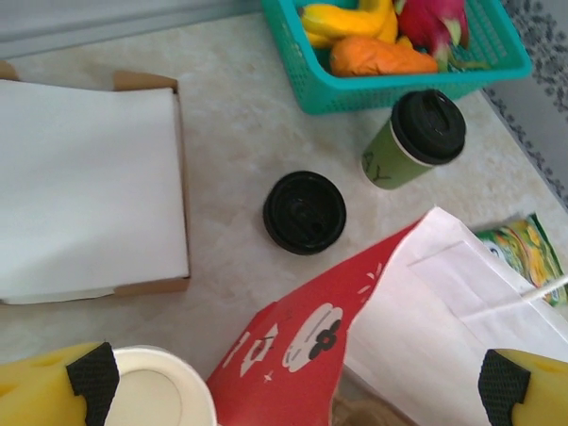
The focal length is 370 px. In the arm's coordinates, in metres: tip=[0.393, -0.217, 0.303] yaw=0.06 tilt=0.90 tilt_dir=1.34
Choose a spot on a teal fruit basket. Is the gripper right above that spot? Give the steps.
Teal fruit basket: pixel (322, 93)
Going straight down, the gripper lands at: (191, 378)
Offset right in the image ≈ 0.102 m
Offset up in the image ≈ 0.299 m
Image right, in the arm's axes = (cos(yaw), sin(yaw)) = (cos(0.06), sin(0.06)) = (0.998, 0.060)
Image up, in the arm's axes = (-sin(yaw), cos(yaw)) = (-0.060, 0.998)
Move = offset right · image right + offset up · image up = 0.102 · (0.998, 0.060) + 0.299 · (-0.060, 0.998) = (0.084, 0.305) m
New position = tip + move = (0.393, -0.217) + (0.084, 0.305) = (0.477, 0.088) m
Length of the move = √(0.084² + 0.305²) = 0.316 m
Lined up (within 0.02 m)? 0.316 ≥ 0.02, so no
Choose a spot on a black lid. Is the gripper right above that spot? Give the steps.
Black lid: pixel (305, 207)
Going straight down, the gripper lands at: (191, 378)
Offset right in the image ≈ 0.100 m
Offset up in the image ≈ 0.177 m
Image right, in the arm's axes = (cos(yaw), sin(yaw)) = (cos(0.06), sin(0.06)) = (0.998, 0.060)
Image up, in the arm's axes = (-sin(yaw), cos(yaw)) = (-0.060, 0.998)
Move = offset right · image right + offset up · image up = 0.100 · (0.998, 0.060) + 0.177 · (-0.060, 0.998) = (0.089, 0.183) m
New position = tip + move = (0.393, -0.217) + (0.089, 0.183) = (0.482, -0.034) m
Length of the move = √(0.089² + 0.183²) = 0.203 m
Lined up (within 0.02 m)? 0.203 ≥ 0.02, so no
